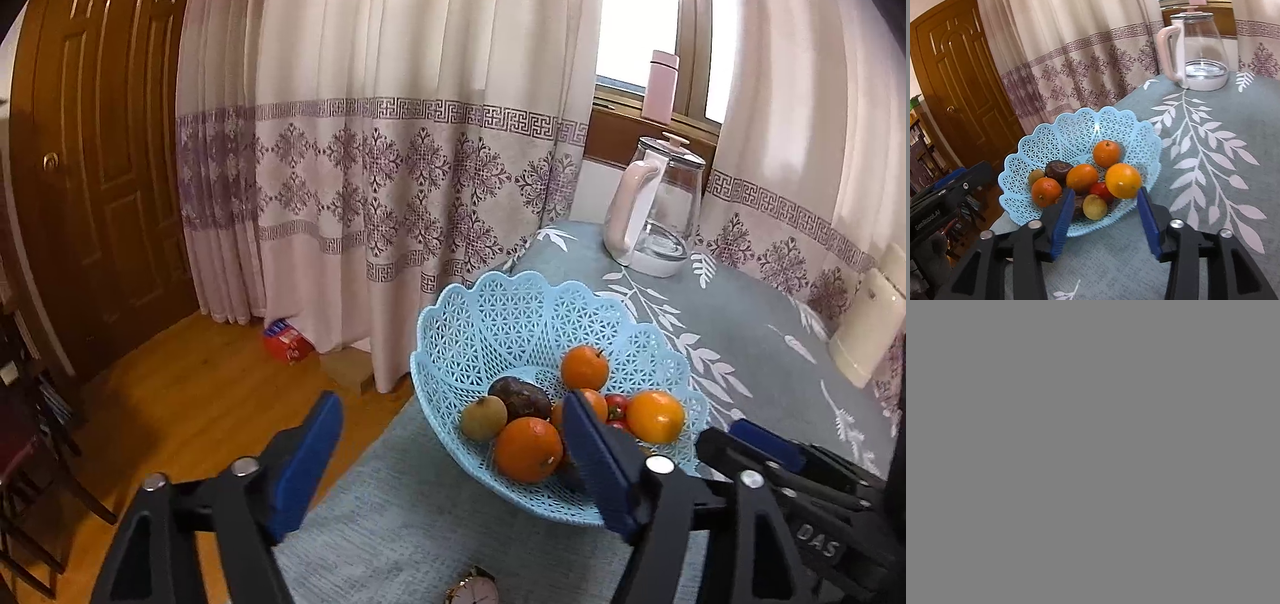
- Check whether the distance from the camera to the small green-brown fruit at (1036, 176) is below 10 cm. Write 1 for yes and 0 for no.
- 0
- Tell me how far into the scene the blue basket at (1079, 134) sits, measured from the camera. Use centimeters.
- 29.4 cm
- What's the camera's distance to the yellowish kiwi at (1095, 206)? Use centimeters.
- 16.7 cm
- What's the camera's distance to the dark brown fruit at (1058, 169)? Use centimeters.
- 22.6 cm
- What's the depth to the red tomato at (1100, 190)? Use centimeters.
- 19.2 cm
